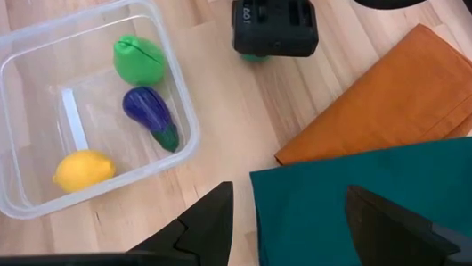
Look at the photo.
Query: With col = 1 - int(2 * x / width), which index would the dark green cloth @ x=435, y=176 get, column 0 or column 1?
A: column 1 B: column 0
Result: B
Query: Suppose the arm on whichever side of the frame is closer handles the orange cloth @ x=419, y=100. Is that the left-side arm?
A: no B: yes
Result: A
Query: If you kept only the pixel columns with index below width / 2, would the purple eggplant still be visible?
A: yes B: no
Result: A
